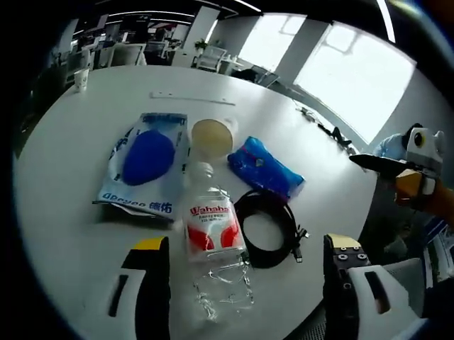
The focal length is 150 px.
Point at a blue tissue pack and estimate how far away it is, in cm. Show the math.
Pixel: (264, 168)
Opposite edges: (237, 149), (292, 196)
Apparent size = sqrt((292 - 237)^2 + (196 - 149)^2) = 72 px
Real size: about 13.2 cm
Depth = focal length * real size / apparent size = 150 * 13.2 / 72 = 27.5 cm
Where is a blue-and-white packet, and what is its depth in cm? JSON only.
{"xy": [145, 166], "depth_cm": 17.8}
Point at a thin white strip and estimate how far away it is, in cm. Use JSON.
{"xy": [191, 98], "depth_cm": 41.4}
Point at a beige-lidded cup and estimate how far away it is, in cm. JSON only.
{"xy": [211, 136], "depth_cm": 24.1}
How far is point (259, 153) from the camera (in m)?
0.274
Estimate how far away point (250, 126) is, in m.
0.419
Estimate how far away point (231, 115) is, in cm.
42.1
